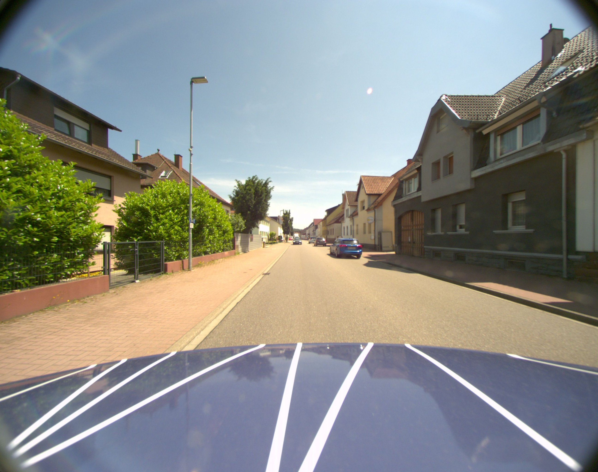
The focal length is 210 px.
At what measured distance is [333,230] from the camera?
49.4 meters

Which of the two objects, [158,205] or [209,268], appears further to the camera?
[209,268]

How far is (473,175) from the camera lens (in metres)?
9.88

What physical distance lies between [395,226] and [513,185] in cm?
968

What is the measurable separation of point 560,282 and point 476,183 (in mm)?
5178

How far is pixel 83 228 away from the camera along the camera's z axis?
522 centimetres

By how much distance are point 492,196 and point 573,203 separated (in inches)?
111

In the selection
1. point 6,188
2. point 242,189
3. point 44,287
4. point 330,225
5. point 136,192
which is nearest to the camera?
point 6,188

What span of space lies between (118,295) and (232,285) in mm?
2970

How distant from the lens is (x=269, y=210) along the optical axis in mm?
19556

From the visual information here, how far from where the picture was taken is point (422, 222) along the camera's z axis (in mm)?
14744

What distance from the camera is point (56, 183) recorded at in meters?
4.54

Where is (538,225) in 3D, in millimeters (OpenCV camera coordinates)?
(8448, -466, 7452)

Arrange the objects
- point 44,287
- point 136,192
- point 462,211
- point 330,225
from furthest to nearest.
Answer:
point 330,225 → point 136,192 → point 462,211 → point 44,287

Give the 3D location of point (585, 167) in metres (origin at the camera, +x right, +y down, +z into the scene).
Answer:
(8.48, -2.10, 6.24)

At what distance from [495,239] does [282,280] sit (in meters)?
9.30

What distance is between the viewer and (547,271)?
23.6ft

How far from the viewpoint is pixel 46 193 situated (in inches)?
170

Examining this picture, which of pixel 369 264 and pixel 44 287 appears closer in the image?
pixel 44 287

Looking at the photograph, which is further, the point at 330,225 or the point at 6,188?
the point at 330,225

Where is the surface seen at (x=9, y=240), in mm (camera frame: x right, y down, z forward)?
(-4992, 46, 3605)

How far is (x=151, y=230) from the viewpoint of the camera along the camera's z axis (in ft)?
26.1

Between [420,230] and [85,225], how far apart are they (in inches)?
667
